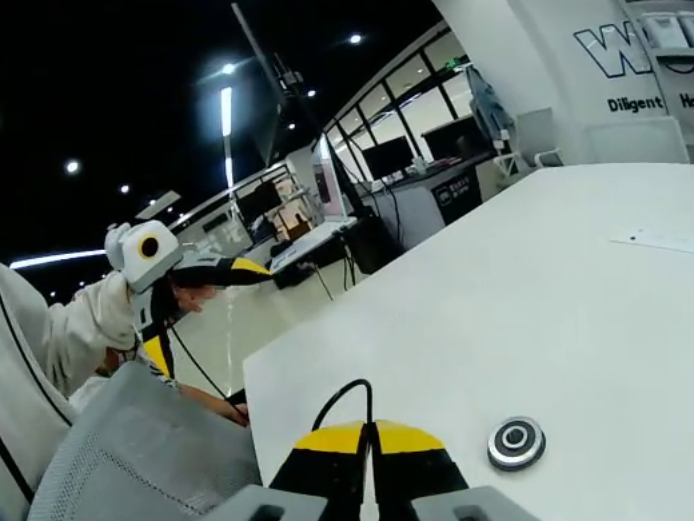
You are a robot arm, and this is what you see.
Query: Looking at this photo, what's the depth of the point at 555,158? Reply in plain English.
Result: The point at 555,158 sits 1.54 metres from the camera.
Query: Give me the depth of the point at 527,193. Reply in plain English.
Result: From where the picture was taken, the point at 527,193 is about 0.67 metres away.
Query: When you look at this picture and think about how far things are from the camera, which would you say is nearer, the point at 534,119 or the point at 373,163? Reply in plain English.
Result: Measured from the camera, the closer of the point at 534,119 and the point at 373,163 is the point at 534,119.
Query: Need depth of the point at 191,274 from the camera. Reply in plain English.
Result: Measured from the camera, the point at 191,274 is 0.30 metres away.
Query: Say the depth of the point at 298,402. Reply in plain English.
Result: The distance between the lens and the point at 298,402 is 0.33 metres.
Query: Please tell me the depth of the point at 443,164 as seen from the camera. Reply in plain English.
Result: The camera depth at the point at 443,164 is 2.28 metres.
